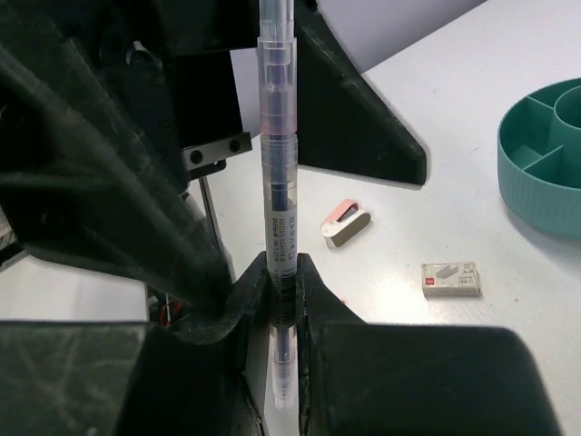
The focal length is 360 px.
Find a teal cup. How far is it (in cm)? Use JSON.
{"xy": [531, 182], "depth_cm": 31.2}
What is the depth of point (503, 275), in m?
0.361
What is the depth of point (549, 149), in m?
0.341
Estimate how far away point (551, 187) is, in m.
0.298
